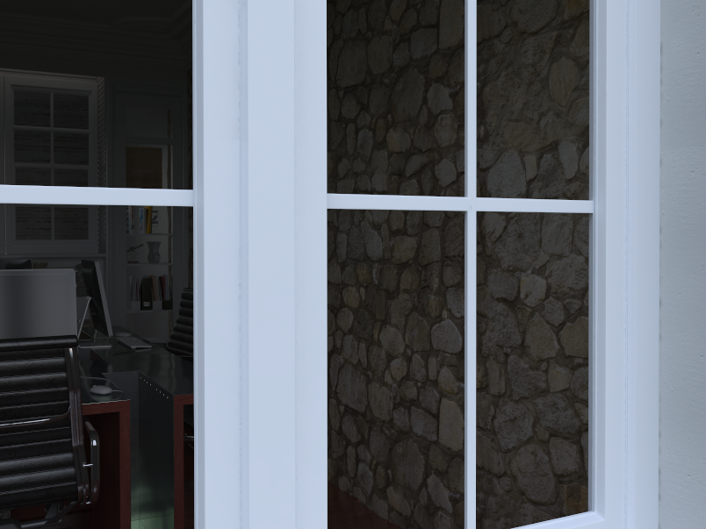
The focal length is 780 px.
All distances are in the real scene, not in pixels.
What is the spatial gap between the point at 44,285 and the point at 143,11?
3193 millimetres

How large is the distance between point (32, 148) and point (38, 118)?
0.26 m

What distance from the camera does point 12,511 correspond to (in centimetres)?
370

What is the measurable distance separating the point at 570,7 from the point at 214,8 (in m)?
1.84

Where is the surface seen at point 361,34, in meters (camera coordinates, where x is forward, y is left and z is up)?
(3.87, -0.04, 1.15)

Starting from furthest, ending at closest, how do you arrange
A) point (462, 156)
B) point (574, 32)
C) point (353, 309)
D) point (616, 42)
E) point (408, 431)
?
point (353, 309) > point (408, 431) > point (462, 156) > point (574, 32) > point (616, 42)

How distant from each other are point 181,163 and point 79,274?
4.11 ft

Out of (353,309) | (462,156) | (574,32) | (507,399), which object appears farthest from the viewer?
(353,309)

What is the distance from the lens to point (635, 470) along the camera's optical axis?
1417 millimetres

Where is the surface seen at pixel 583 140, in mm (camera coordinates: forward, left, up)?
(2526, -752, 404)

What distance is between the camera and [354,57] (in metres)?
3.93

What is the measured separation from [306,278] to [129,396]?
269cm

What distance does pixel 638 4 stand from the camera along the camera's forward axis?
1.39 m

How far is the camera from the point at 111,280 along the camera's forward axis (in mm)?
6432

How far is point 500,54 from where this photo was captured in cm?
290

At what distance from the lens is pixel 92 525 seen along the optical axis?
3.53 metres

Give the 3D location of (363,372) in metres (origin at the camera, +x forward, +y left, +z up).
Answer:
(3.91, -0.05, -0.54)

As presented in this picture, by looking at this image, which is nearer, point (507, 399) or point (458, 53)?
point (507, 399)

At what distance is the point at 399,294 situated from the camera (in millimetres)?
3569

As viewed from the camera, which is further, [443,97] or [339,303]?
[339,303]

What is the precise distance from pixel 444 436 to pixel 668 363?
195 centimetres

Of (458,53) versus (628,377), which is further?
(458,53)

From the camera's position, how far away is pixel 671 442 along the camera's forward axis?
4.65 feet
